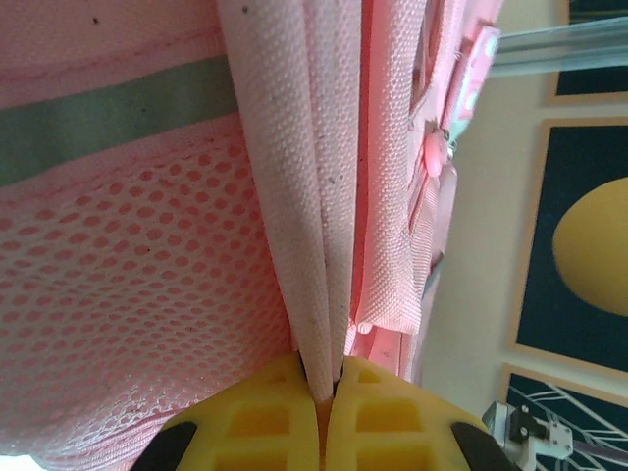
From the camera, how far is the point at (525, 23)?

19.9 in.

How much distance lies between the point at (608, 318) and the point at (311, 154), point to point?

22.9 in.

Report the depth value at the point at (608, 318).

19.3 in.

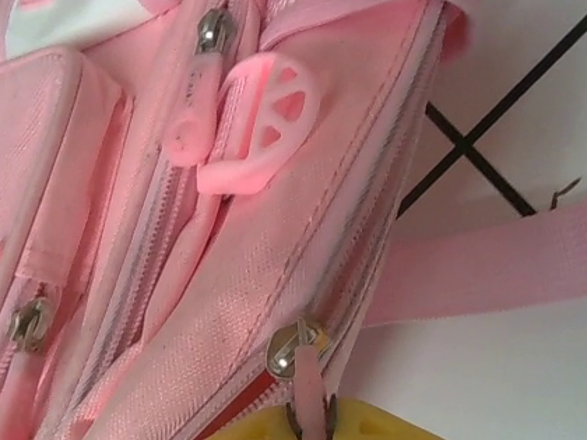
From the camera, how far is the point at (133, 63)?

7.1 in.

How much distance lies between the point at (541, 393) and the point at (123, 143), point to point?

5.5 in.

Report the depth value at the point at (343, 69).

4.5 in.

